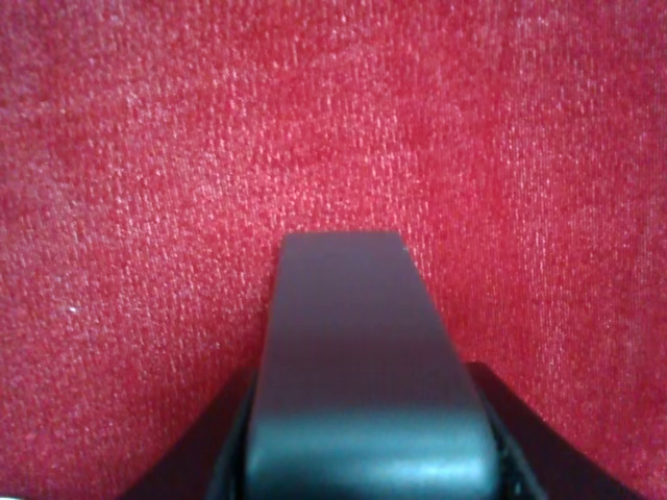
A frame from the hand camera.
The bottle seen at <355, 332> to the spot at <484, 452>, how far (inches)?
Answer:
roughly 1.3 inches
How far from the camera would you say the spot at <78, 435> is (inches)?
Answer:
roughly 7.6 inches
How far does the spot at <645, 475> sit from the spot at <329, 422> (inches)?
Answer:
roughly 6.5 inches
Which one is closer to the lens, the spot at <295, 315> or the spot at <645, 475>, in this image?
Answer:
the spot at <295, 315>
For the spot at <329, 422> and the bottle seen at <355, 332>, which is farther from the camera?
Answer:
the bottle seen at <355, 332>
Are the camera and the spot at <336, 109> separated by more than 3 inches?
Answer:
yes
